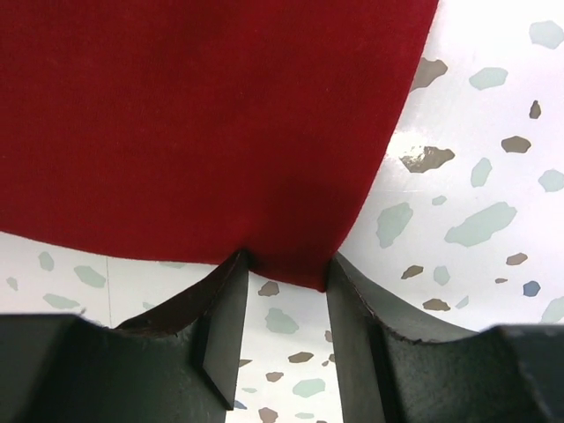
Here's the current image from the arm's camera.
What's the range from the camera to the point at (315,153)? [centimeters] 11.8cm, roughly.
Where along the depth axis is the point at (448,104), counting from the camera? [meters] 0.116m or so.
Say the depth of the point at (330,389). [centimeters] Depth: 20.0cm.
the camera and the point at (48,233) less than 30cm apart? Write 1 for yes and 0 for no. 1
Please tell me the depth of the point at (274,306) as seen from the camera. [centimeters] The point at (274,306) sits about 16.7cm away.
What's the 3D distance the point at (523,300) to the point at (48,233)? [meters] I get 0.209m.
